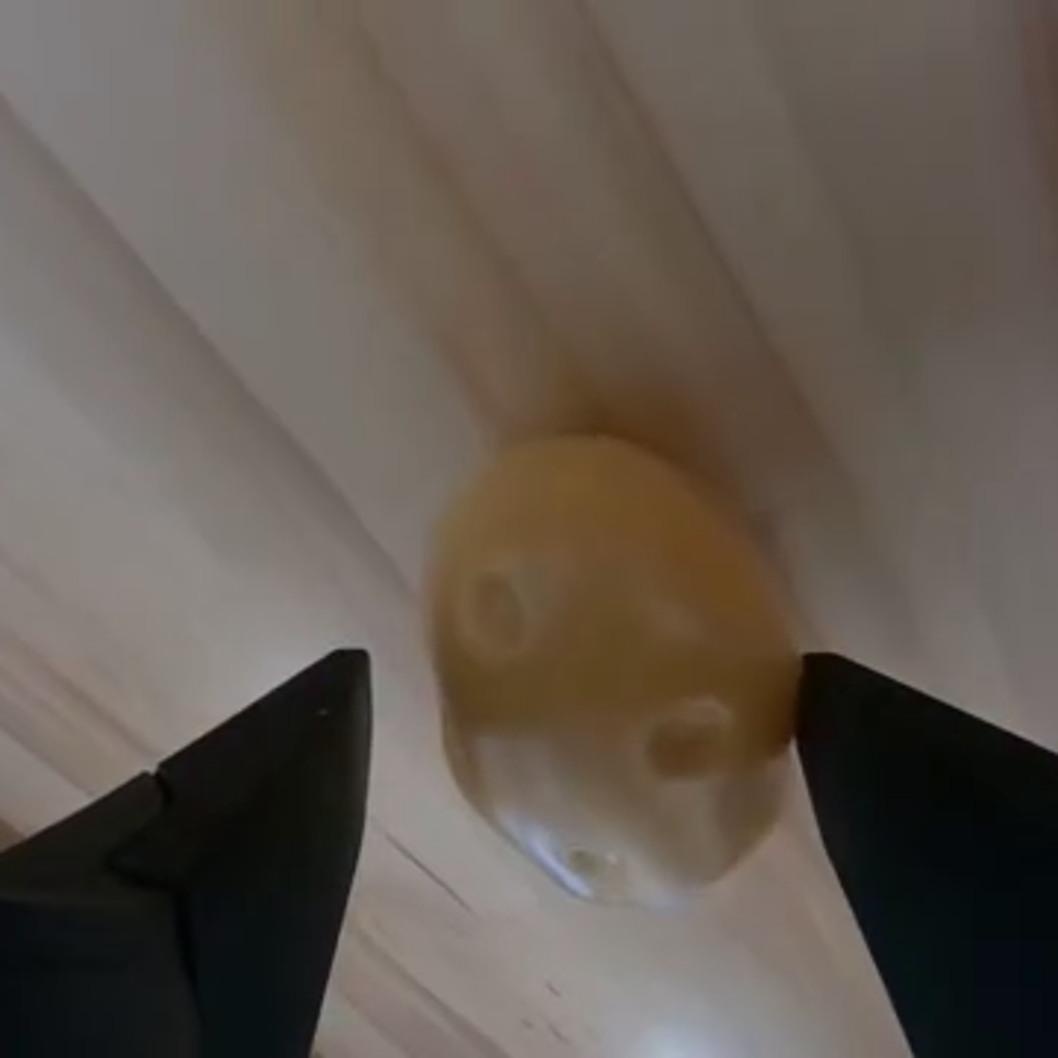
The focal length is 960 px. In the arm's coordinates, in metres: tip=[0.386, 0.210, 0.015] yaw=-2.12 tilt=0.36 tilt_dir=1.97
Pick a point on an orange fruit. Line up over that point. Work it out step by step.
Orange fruit: pixel (606, 662)
Where the gripper would land: (597, 704)
Offset right in the picture ~ 0.002 m
Offset up in the picture ~ 0.014 m
Picture right, in the arm's axes = (cos(yaw), sin(yaw)) = (cos(-2.12), sin(-2.12)) = (-0.522, -0.853)
Picture up, in the arm's axes = (-sin(yaw), cos(yaw)) = (0.853, -0.522)
Move = offset right * picture right + offset up * picture up = 0.002 * (-0.522, -0.853) + 0.014 * (0.853, -0.522) = (0.011, -0.009) m
New position = tip + move = (0.386, 0.210) + (0.011, -0.009) = (0.397, 0.201) m
Length of the move = sqrt(0.011**2 + (-0.009)**2) = 0.014 m
Lined up before moving (within 0.02 m)? 0.014 < 0.02, so yes
